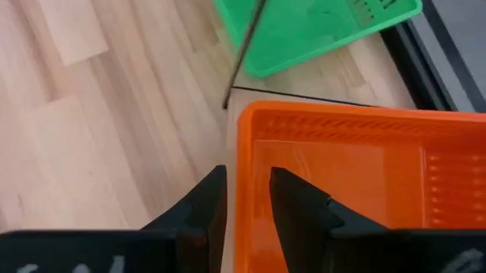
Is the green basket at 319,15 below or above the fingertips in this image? In the image, the green basket at 319,15 is above the fingertips.
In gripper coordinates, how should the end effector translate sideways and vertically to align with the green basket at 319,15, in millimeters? Aligning the claw with the green basket at 319,15 in the gripper's own frame takes 82 mm to the right and 71 mm up.
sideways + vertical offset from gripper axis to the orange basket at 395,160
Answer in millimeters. Go 111 mm to the right and 31 mm down.
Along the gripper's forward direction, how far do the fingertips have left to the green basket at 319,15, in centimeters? Close to 19.0 cm.
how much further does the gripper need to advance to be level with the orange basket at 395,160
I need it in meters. About 0.073 m along the axis.
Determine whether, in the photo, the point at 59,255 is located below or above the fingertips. The point at 59,255 appears below the fingertips in the photo.
